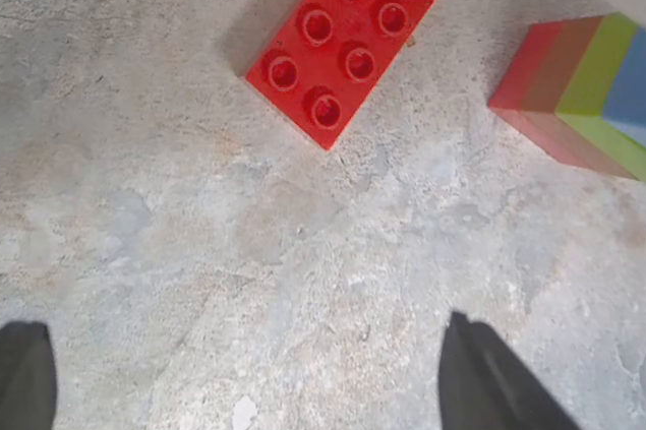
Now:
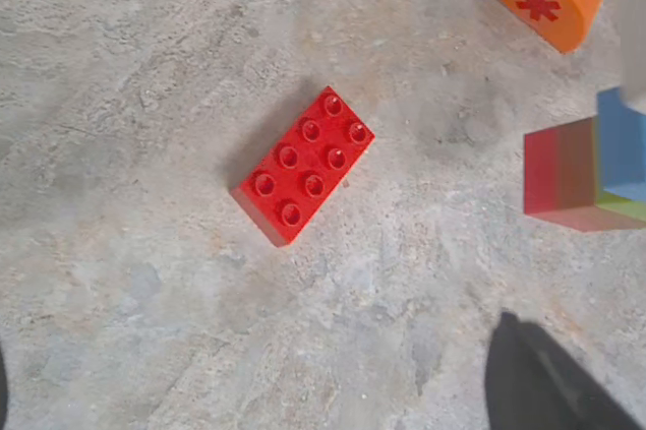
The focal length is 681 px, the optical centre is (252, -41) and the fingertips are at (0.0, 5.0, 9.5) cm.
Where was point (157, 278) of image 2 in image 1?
[144, 206]
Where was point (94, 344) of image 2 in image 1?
[66, 302]
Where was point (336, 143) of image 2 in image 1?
out of view
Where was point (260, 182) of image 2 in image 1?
[276, 69]
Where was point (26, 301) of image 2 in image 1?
out of view
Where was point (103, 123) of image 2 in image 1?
[42, 2]
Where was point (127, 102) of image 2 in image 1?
out of view
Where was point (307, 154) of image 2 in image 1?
[345, 18]
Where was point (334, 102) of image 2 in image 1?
out of view
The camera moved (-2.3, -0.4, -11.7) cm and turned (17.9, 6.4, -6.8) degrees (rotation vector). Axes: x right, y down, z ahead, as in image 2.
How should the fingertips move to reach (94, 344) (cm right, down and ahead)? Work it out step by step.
Same point in image 1: (66, 302)
Lens distortion: small
With the camera's turn undone = (66, 302) rotated by (-17.9, -6.4, 6.8) degrees = (-147, 618)
Disparity in y = 618 - 344 = 274 px
Pixels from centre = 618 - (-41) = 659 px
Depth = (focal length * move down - pixels from centre * move ahead) / disparity = (681 * (-0.4) - 659 * (-11.7)) / 274 = (-272.4 - (-7710.3)) / 274 = 7437.9 / 274 = 27.1 cm
Right of the camera: about -6.3 cm
Down from the camera: about 14.2 cm
From the fingertips = (right, down, depth) - fingertips = (-6.3, 14.2, 27.1) - (0.0, 5.0, 9.5) = (-6.3, 9.2, 17.6) cm
Between the fingers? no
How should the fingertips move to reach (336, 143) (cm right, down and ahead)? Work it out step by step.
Same point in image 1: out of view, so can't triangulate
Depth: about 30.4 cm
Right of the camera: about 3.8 cm
Down from the camera: about 7.7 cm
From the fingertips = (right, down, depth) - fingertips = (3.8, 7.7, 30.4) - (0.0, 5.0, 9.5) = (3.8, 2.7, 20.9) cm
Between the fingers? no
